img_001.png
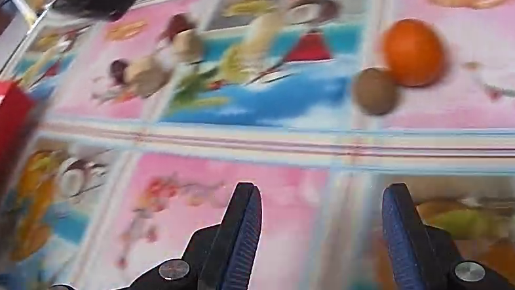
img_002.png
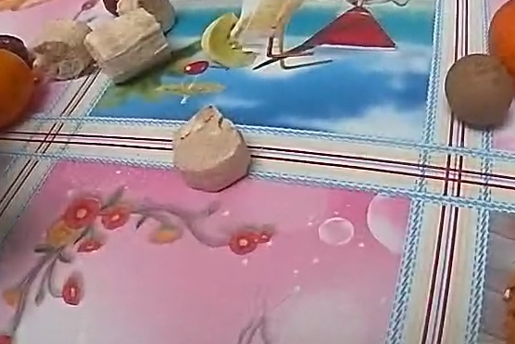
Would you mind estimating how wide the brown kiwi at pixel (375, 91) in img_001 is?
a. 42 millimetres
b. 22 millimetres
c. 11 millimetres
b. 22 millimetres

